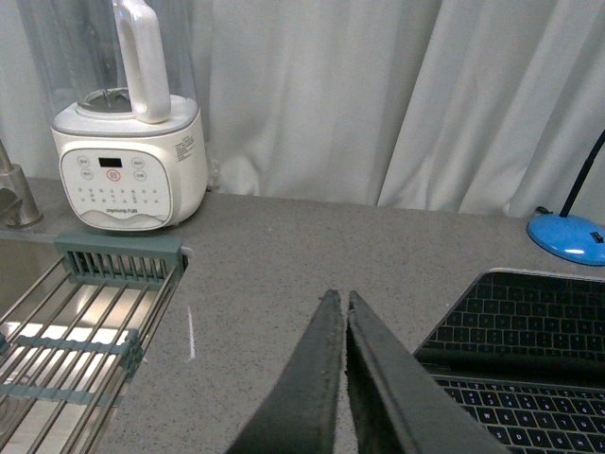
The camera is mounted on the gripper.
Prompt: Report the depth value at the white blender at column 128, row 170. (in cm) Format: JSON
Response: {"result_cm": 52.8}

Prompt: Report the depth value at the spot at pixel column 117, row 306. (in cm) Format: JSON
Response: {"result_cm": 55.9}

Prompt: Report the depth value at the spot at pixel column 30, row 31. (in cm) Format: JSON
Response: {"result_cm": 46.8}

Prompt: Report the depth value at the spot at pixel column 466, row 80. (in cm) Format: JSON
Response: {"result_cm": 61.9}

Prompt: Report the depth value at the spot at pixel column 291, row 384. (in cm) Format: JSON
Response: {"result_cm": 6.6}

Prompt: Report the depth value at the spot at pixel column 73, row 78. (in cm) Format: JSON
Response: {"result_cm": 53.7}

